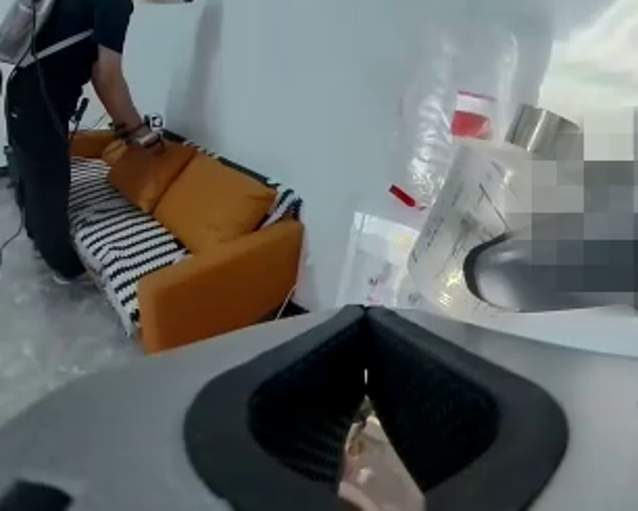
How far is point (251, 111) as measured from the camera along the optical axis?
4.200ft

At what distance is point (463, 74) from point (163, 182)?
51.79 inches

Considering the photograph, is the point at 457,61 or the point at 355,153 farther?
the point at 355,153

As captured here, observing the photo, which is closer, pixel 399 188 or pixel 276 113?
pixel 399 188

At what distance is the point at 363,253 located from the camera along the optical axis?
823 mm

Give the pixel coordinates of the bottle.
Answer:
[478,217]

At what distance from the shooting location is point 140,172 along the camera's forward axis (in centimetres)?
140.2

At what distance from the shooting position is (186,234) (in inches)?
49.15

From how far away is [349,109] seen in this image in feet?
3.313

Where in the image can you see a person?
[53, 86]

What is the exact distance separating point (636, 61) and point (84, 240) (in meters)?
1.997

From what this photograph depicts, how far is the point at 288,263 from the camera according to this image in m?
1.367

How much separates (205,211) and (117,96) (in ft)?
1.975

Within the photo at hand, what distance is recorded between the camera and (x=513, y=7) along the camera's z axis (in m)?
0.579

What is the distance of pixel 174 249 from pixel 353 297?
0.773 metres

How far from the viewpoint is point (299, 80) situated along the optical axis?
3.537 ft

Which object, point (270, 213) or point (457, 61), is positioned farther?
point (270, 213)

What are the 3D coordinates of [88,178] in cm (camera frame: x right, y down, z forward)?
(-129.0, -34.3, 155.8)

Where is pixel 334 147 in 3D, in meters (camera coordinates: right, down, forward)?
(0.053, -0.393, 1.106)
